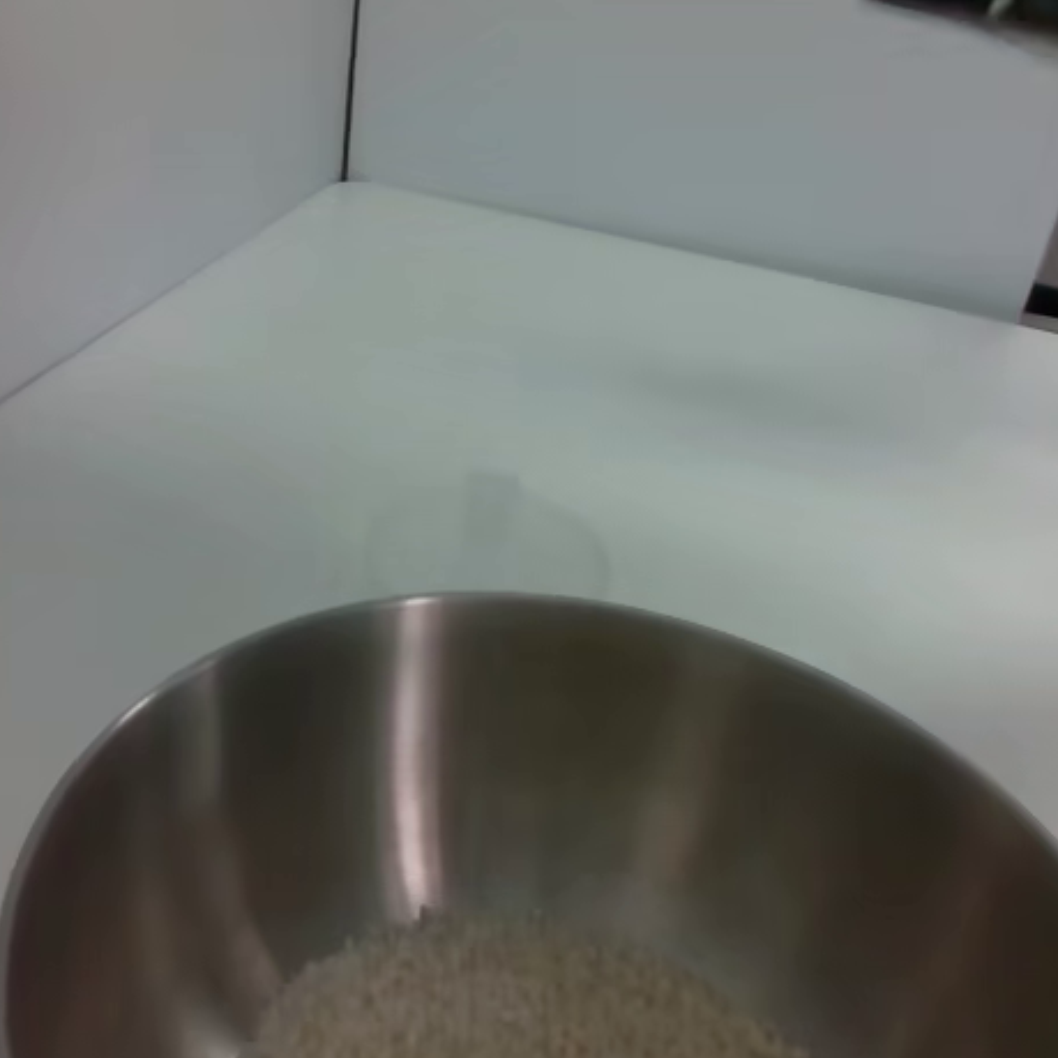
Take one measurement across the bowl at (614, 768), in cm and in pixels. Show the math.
True span ≈ 21.6 cm
Opposite edges: (28, 842), (1052, 842)
Span in the image = 1052 - 28 = 1024 px
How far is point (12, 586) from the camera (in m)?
0.495
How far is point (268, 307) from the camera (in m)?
0.697
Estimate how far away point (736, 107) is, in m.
0.744
